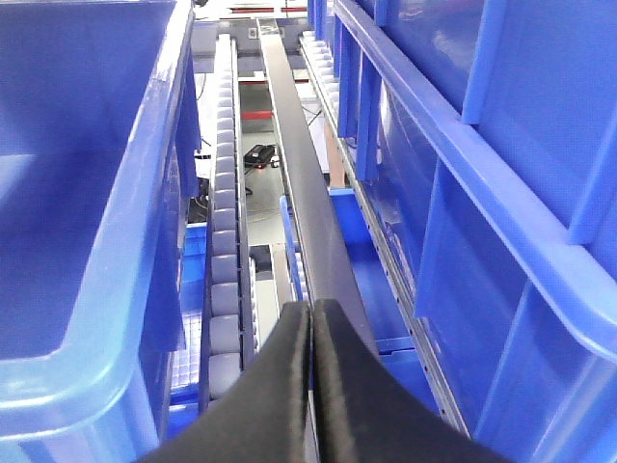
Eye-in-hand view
> How far does the camera sit from the spot at (188, 172)?
Options: 903 millimeters | 509 millimeters
509 millimeters
> Please identify which of the spot at (454, 157) and the spot at (423, 307) is nearest the camera.
Options: the spot at (454, 157) | the spot at (423, 307)
the spot at (454, 157)
> What is the depth value of the spot at (578, 40)?
Options: 174 millimeters | 113 millimeters | 74 millimeters | 48 millimeters
174 millimeters
> Tell me the distance from the camera to the spot at (139, 306).
Options: 161 millimeters | 91 millimeters | 51 millimeters
161 millimeters
> How far does the camera sit from the spot at (572, 262)?
Options: 171 millimeters | 101 millimeters
171 millimeters
> From the camera, how far is the spot at (468, 340)?
Options: 452 millimeters | 291 millimeters | 187 millimeters
291 millimeters
